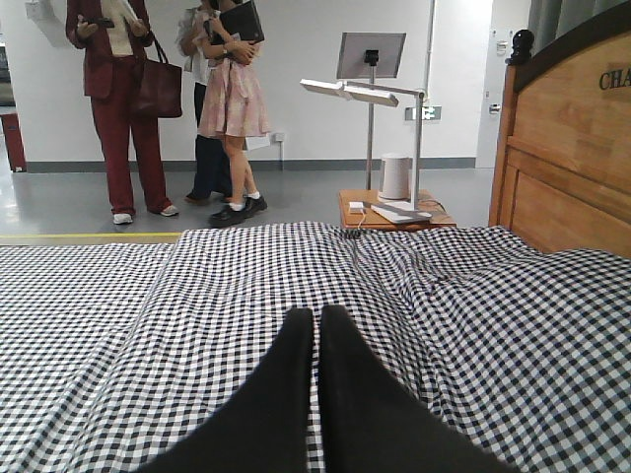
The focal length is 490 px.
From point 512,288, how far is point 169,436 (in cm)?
62.5

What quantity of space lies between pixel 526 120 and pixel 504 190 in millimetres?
279

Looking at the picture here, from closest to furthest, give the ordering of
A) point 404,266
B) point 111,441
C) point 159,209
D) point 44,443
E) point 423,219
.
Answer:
point 111,441 → point 44,443 → point 404,266 → point 423,219 → point 159,209

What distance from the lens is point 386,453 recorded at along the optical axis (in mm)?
62

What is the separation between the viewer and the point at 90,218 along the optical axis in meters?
3.435

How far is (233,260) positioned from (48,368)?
18.55 inches

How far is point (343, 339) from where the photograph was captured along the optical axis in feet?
0.319

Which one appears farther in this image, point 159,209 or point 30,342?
point 159,209

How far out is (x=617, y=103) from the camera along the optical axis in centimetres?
96.2

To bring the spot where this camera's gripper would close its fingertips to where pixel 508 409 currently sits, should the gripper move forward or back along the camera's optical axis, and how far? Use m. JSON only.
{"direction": "forward", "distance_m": 0.589}

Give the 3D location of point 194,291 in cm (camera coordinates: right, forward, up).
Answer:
(-26.4, 110.3, -15.6)

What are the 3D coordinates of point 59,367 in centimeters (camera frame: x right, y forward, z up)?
(-48.0, 94.1, -27.7)

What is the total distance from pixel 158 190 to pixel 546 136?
2788mm

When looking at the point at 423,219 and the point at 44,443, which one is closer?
the point at 44,443

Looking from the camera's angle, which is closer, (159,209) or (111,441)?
(111,441)

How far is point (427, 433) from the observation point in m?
0.068

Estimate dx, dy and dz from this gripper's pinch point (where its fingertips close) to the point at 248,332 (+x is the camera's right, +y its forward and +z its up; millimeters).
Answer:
(-114, 763, -170)

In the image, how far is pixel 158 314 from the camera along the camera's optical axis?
0.984m

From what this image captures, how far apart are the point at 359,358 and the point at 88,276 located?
4.528ft

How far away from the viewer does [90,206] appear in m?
3.696

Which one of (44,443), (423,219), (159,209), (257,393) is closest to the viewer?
(257,393)

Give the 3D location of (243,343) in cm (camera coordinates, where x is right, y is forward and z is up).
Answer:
(-11.9, 85.1, -21.2)

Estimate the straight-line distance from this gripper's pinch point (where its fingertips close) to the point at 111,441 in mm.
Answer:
639

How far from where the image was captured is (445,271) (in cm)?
119.6

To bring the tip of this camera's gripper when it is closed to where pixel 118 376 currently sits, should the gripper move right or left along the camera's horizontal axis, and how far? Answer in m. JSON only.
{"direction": "left", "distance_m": 0.304}

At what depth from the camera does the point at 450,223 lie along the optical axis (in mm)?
1729

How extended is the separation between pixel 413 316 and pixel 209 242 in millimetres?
648
